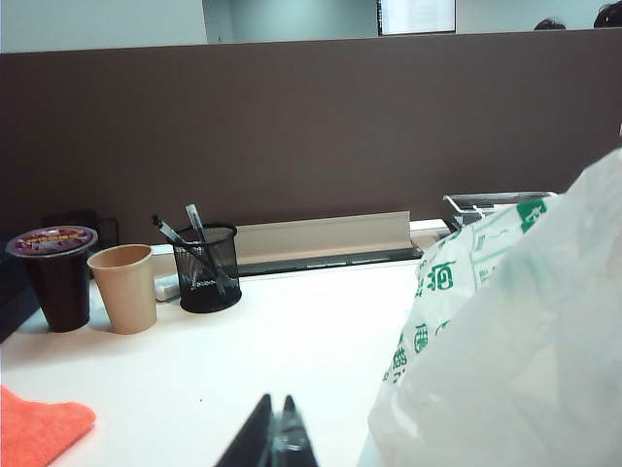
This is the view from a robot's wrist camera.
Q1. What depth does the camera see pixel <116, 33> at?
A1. 75.5 inches.

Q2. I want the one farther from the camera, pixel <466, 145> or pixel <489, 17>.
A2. Pixel <489, 17>.

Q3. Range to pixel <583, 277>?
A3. 9.9 inches.

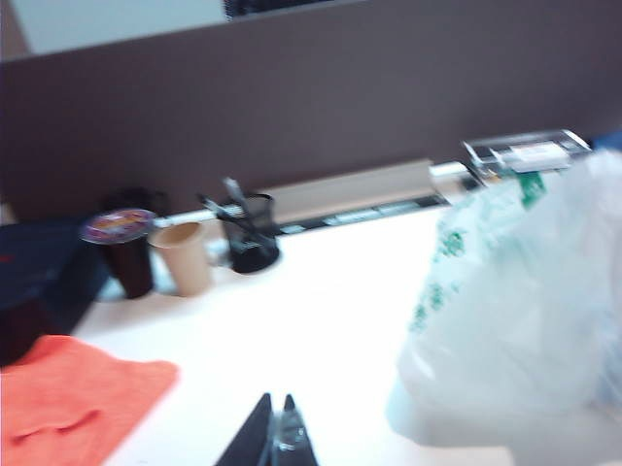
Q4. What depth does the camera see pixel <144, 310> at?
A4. 24.9 inches.

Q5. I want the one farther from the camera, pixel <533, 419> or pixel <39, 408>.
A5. Pixel <39, 408>.

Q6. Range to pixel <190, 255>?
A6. 23.9 inches.

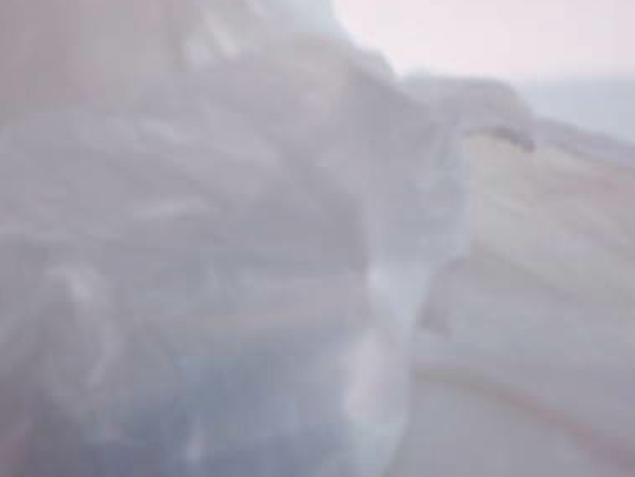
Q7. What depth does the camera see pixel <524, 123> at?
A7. 7.8 inches.

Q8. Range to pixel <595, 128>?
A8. 7.5 inches.

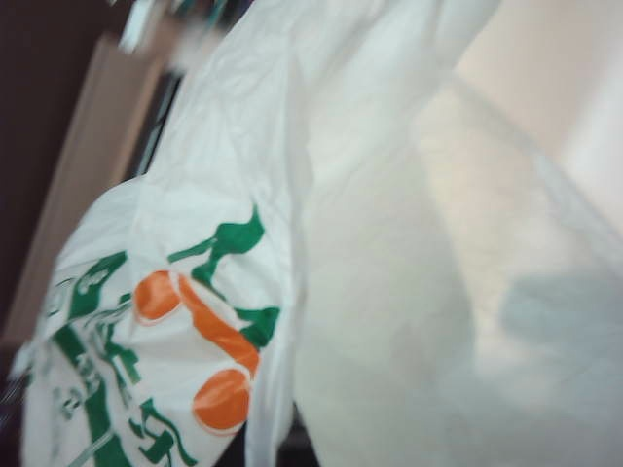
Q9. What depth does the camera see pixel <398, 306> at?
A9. 8.7 inches.

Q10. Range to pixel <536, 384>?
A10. 6.9 inches.

